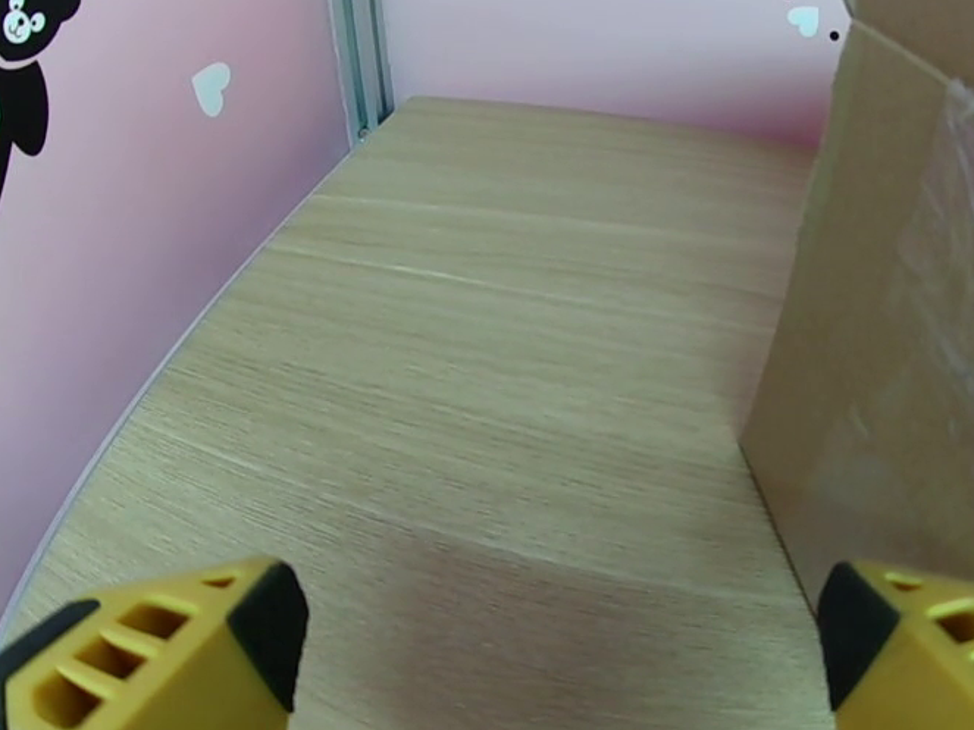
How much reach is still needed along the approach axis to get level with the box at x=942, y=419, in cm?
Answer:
2.9 cm
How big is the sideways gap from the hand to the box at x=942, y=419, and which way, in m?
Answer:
right 0.081 m
